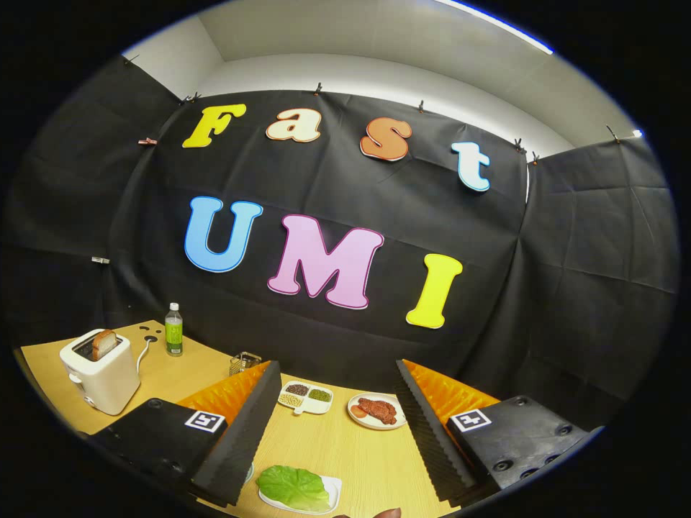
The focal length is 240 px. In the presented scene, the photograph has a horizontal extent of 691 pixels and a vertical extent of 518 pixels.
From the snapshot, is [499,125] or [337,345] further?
[499,125]

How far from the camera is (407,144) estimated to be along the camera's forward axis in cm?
82.1

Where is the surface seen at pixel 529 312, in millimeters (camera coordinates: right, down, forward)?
(725, 231, 697)

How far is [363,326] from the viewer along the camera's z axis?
0.779 metres

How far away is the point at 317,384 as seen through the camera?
67.8cm

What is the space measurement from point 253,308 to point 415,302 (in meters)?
0.572

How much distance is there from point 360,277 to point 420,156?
59.3cm

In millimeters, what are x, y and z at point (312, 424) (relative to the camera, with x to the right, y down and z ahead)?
(-85, 481, 455)

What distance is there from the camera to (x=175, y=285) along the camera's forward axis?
0.771m

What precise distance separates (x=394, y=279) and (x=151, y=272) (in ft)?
3.318

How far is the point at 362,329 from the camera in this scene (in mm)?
778

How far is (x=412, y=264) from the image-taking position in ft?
2.614

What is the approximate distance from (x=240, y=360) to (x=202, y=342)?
0.274 metres

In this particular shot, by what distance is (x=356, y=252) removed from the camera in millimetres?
789

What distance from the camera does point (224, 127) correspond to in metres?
0.811

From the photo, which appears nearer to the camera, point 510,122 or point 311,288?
point 311,288

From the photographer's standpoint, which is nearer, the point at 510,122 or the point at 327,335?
the point at 327,335
